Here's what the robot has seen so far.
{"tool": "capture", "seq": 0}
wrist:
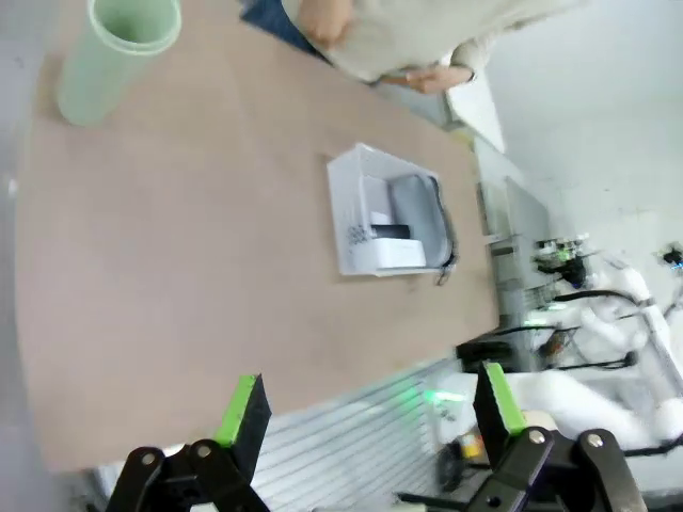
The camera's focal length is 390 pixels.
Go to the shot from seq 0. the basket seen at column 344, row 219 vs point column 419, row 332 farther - Point column 419, row 332
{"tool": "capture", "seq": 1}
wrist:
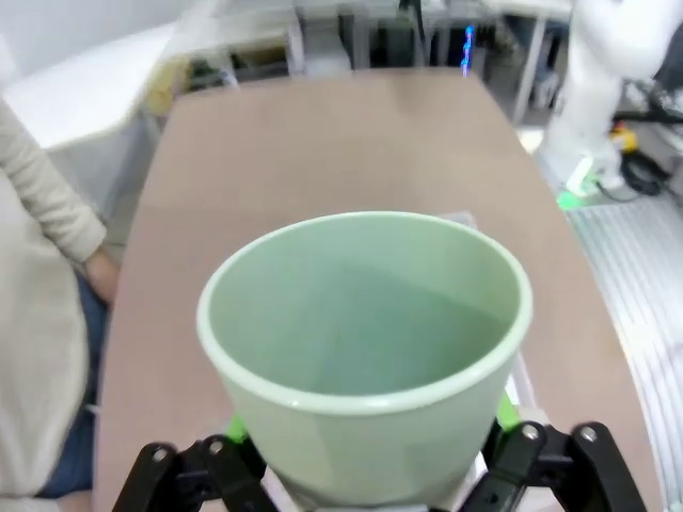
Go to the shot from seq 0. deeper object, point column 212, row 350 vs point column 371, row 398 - Point column 371, row 398
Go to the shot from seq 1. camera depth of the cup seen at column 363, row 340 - 13.6 centimeters
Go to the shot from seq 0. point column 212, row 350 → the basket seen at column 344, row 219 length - 30.0 centimeters
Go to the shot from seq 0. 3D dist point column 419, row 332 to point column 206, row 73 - 62.6 centimeters
